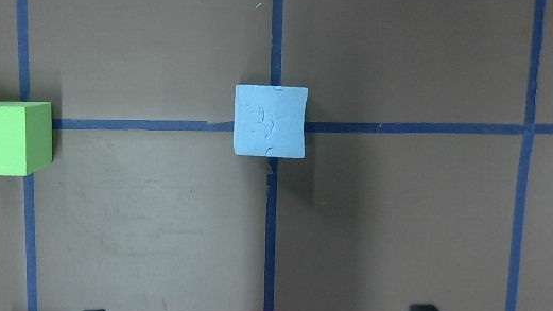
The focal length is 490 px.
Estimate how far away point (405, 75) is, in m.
0.46
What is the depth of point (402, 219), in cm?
48.0
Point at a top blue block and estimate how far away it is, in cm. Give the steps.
Pixel: (269, 111)
Edges: (268, 156), (271, 86)
Apparent size = sqrt((271 - 268)^2 + (156 - 86)^2) = 70 px
True size: about 5.9 cm
Depth = focal length * true size / apparent size = 490 * 5.9 / 70 = 41.3 cm
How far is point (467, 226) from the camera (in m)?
0.48
